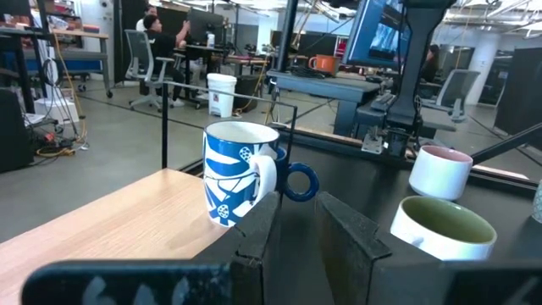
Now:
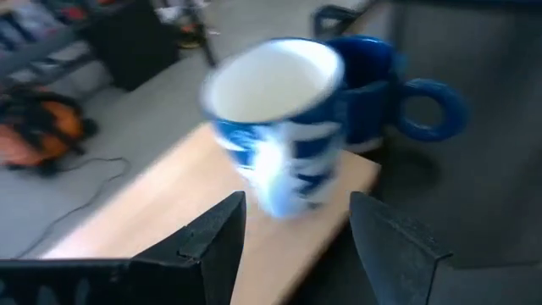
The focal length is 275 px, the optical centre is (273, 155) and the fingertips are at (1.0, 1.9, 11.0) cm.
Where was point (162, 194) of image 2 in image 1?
[118, 213]
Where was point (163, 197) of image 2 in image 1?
[120, 215]
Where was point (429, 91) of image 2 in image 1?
[302, 169]
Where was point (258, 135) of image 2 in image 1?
[254, 151]
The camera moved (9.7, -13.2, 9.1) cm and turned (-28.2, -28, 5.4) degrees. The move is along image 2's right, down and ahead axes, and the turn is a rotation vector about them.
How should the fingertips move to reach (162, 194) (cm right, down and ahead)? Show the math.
In image 1: (118, 213)
Lens distortion: small
Without the rotation = (118, 213) rotated by (28.2, 28, -5.4) degrees = (267, 80)
Disparity in y = 80 − 194 = -114 px
Pixels from centre = 80 − 155 = -75 px
Depth = (focal length × move down − pixels from centre × move ahead) / disparity = (275 × (-13.2) − (-75) × 9.1) / (-114) = (-3630 − (-682.5)) / (-114) = -2947.5 / (-114) = 25.9 cm
Right of the camera = (x − centre x) × depth / focal length = (162 − 273) × 25.9 / 275 = -10.5 cm
Down from the camera = (y − centre y) × depth / focal length = (194 − 155) × 25.9 / 275 = 3.7 cm
Offset = (right, down, depth) − fingertips = (-10.5, 3.7, 25.9) − (1.0, 1.9, 11.0) = (-11.5, 1.8, 14.9) cm
Would the fingertips close on that exact spot? no
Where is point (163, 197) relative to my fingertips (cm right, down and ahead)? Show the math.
In image 1: (120, 215)
Lens distortion: small
Without the rotation = (120, 215) rotated by (28.2, 28, -5.4) degrees = (268, 82)
Disparity in y = 82 − 197 = -115 px
Pixels from centre = 82 − 155 = -73 px
Depth = (focal length × move down − pixels from centre × move ahead) / disparity = (275 × (-13.2) − (-73) × 9.1) / (-115) = (-3630 − (-664.3)) / (-115) = -2965.7 / (-115) = 25.8 cm
Right of the camera = (x − centre x) × depth / focal length = (163 − 273) × 25.8 / 275 = -10.3 cm
Down from the camera = (y − centre y) × depth / focal length = (197 − 155) × 25.8 / 275 = 3.9 cm
Offset = (right, down, depth) − fingertips = (-10.3, 3.9, 25.8) − (1.0, 1.9, 11.0) = (-11.3, 2.0, 14.8) cm
Would the fingertips close on that exact spot? no
